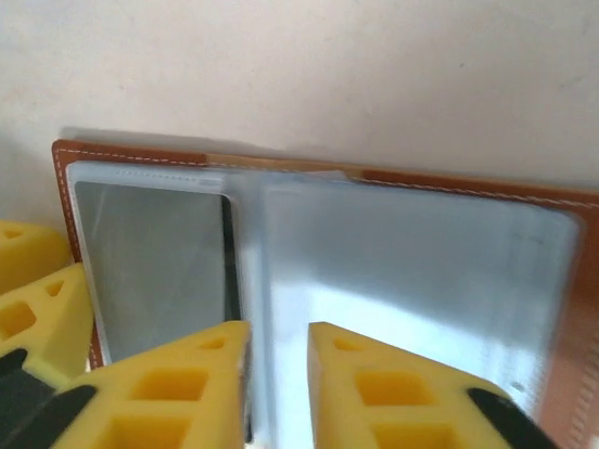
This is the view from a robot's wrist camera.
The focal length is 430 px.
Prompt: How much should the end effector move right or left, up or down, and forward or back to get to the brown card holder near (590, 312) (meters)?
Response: 0.069 m right, 0.005 m up, 0.003 m forward.

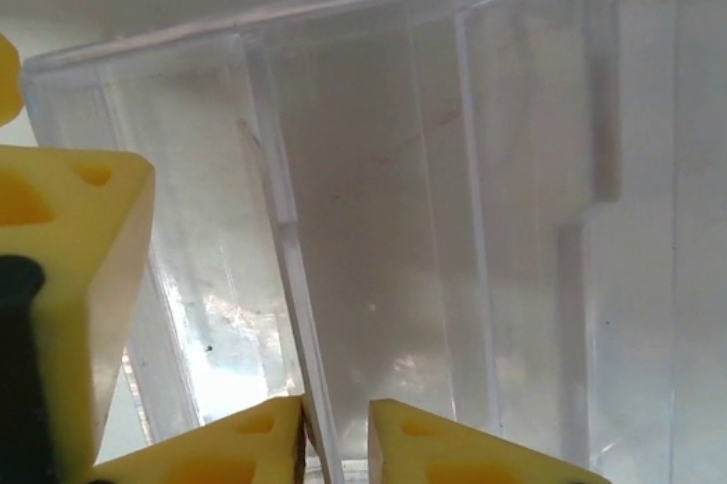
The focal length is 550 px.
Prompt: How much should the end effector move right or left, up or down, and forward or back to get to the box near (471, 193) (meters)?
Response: 0.026 m right, 0.030 m up, 0.032 m forward.

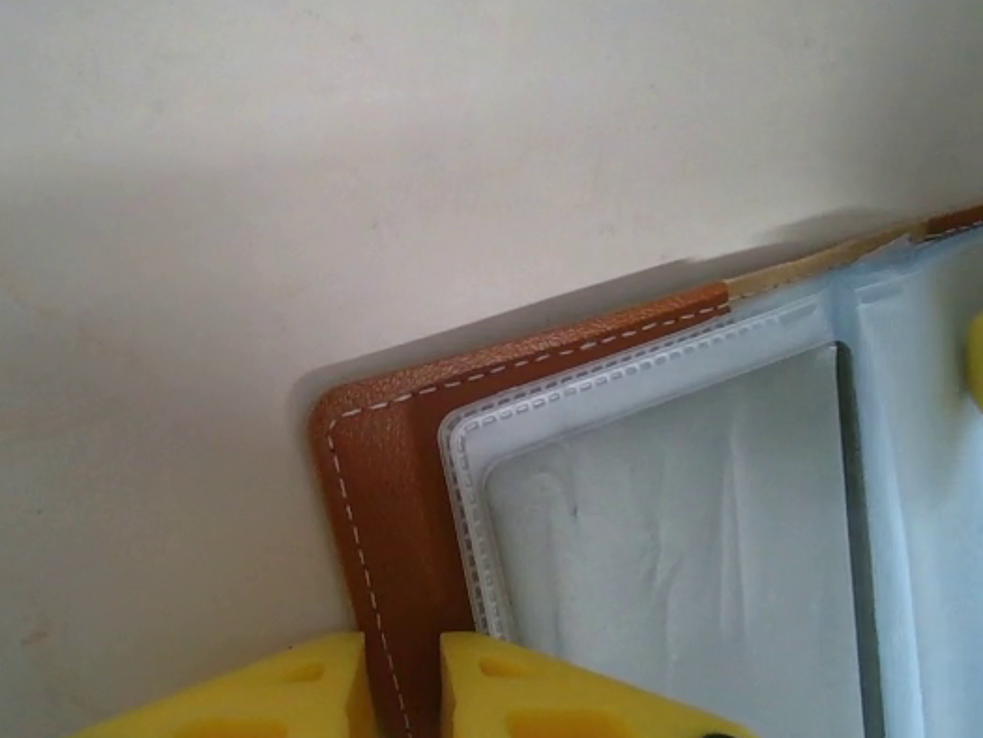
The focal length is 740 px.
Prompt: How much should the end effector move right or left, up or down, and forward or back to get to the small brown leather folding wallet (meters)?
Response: 0.002 m right, 0.015 m up, 0.003 m forward.

